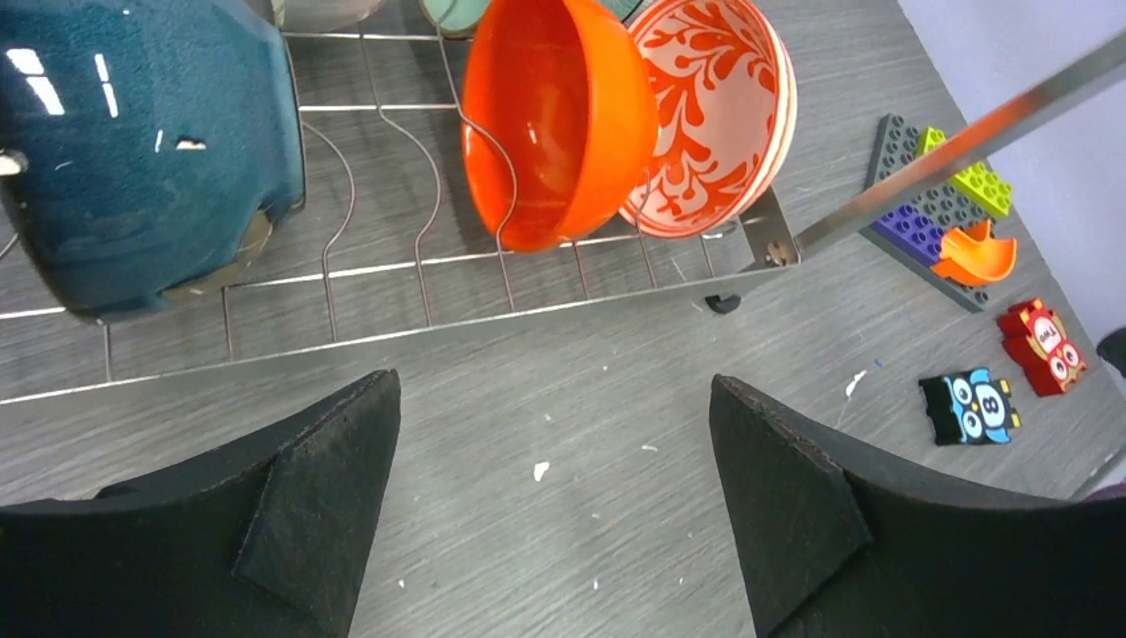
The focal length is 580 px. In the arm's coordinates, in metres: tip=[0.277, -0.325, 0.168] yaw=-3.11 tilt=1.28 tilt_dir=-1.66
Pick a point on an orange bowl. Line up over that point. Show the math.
Orange bowl: at (561, 99)
Going straight down, the gripper lands at: (444, 464)
Error right in the image ≈ 0.024 m
Error up in the image ≈ 0.151 m
Image right, in the arm's axes = (cos(yaw), sin(yaw)) = (cos(-3.11), sin(-3.11)) = (-1.000, -0.032)
Image up, in the arm's axes = (-sin(yaw), cos(yaw)) = (0.032, -1.000)
Move = error right × image right + error up × image up = 0.024 × (-1.000, -0.032) + 0.151 × (0.032, -1.000) = (-0.019, -0.152) m
Target = tip + move = (0.277, -0.325) + (-0.019, -0.152) = (0.258, -0.477) m
Length of the move = √((-0.019)² + (-0.152)²) = 0.153 m
Lined up before moving (within 0.02 m)? 0.153 ≥ 0.02, so no
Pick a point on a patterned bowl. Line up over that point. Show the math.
Patterned bowl: at (709, 45)
Going straight down, the gripper lands at: (444, 464)
Error right in the image ≈ 0.097 m
Error up in the image ≈ 0.197 m
Image right, in the arm's axes = (cos(yaw), sin(yaw)) = (cos(-3.11), sin(-3.11)) = (-1.000, -0.032)
Image up, in the arm's axes = (-sin(yaw), cos(yaw)) = (0.032, -1.000)
Move = error right × image right + error up × image up = 0.097 × (-1.000, -0.032) + 0.197 × (0.032, -1.000) = (-0.091, -0.200) m
Target = tip + move = (0.277, -0.325) + (-0.091, -0.200) = (0.186, -0.525) m
Length of the move = √((-0.091)² + (-0.200)²) = 0.220 m
Lined up before moving (within 0.02 m)? 0.220 ≥ 0.02, so no
